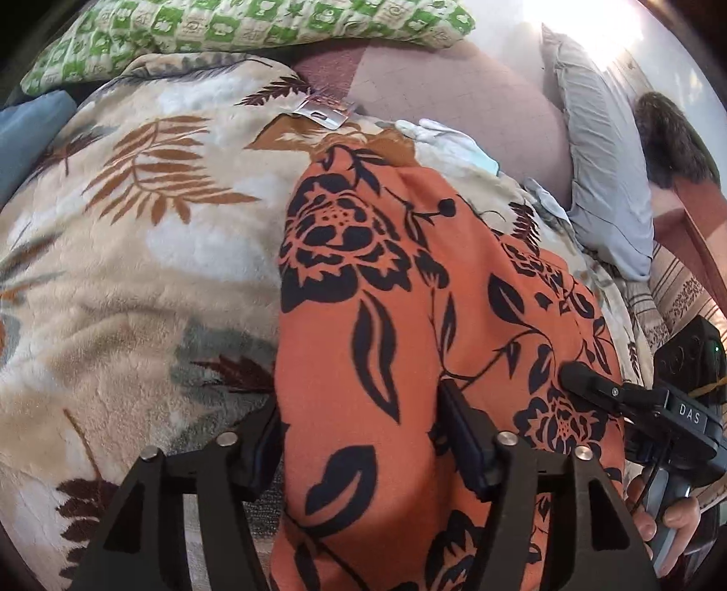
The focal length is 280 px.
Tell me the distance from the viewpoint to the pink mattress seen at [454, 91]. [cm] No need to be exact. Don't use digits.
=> Thirty centimetres
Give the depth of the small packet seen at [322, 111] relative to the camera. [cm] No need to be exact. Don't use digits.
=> Twenty-seven centimetres
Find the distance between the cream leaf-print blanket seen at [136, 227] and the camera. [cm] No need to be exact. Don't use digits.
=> Thirteen centimetres
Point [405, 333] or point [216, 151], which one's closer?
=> Point [405, 333]
